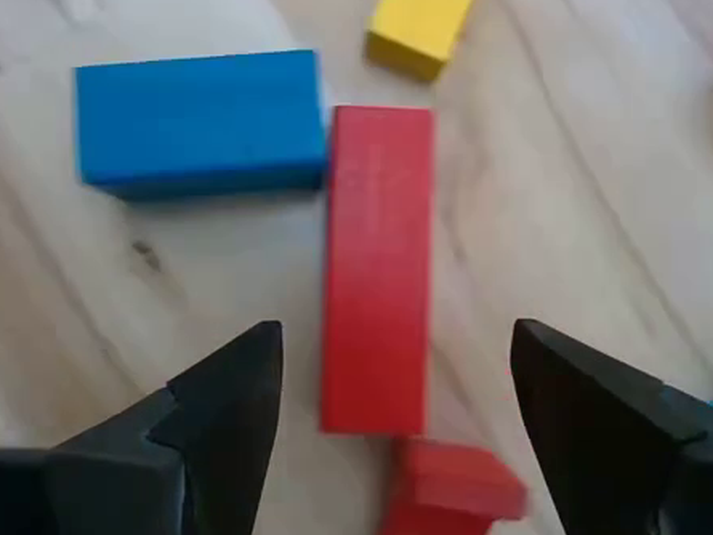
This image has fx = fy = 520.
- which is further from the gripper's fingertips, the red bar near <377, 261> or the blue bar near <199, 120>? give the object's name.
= blue bar
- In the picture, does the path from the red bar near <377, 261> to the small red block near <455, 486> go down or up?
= down
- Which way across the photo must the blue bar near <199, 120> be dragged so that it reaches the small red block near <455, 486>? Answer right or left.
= right
